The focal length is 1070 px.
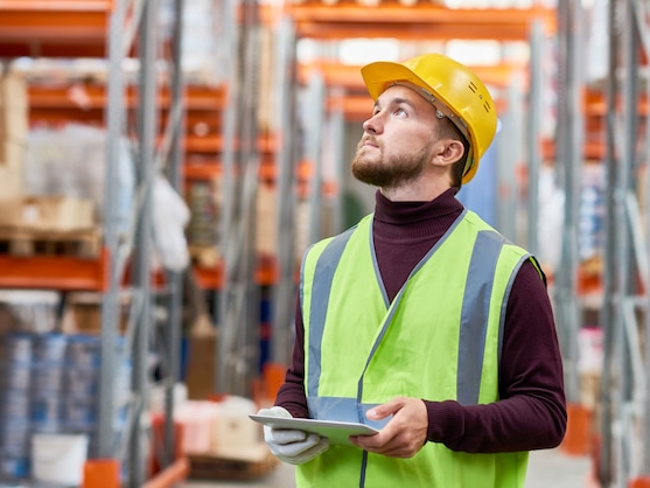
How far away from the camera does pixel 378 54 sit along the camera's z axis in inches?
897

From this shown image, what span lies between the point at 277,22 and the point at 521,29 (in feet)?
10.3

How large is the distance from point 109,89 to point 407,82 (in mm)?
3542

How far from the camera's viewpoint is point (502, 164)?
19146 mm

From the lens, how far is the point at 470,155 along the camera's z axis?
9.34 ft

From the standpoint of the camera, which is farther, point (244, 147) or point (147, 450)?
point (244, 147)

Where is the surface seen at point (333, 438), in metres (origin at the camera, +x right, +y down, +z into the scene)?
(0.02, 0.45, 2.46)

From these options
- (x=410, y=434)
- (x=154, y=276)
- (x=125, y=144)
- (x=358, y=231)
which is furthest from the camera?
(x=154, y=276)

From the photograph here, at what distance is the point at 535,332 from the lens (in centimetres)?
249

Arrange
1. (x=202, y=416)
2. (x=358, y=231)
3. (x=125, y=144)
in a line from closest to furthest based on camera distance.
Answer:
(x=358, y=231) < (x=125, y=144) < (x=202, y=416)

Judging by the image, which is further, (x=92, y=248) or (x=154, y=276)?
(x=154, y=276)

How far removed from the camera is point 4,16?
22.4ft

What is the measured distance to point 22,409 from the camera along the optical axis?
658 cm

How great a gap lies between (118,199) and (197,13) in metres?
4.59

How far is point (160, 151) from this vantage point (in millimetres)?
7486

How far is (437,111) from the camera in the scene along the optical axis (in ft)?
8.95

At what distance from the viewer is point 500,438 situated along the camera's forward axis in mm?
2421

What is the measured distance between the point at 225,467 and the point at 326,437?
622 centimetres

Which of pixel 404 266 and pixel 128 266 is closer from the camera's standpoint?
pixel 404 266

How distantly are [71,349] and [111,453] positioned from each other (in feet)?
2.80

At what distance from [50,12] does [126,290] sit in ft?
5.80

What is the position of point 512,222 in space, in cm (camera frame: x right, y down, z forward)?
(309, -36, 1757)

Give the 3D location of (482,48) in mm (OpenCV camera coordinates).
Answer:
(3377, -4189, 22895)
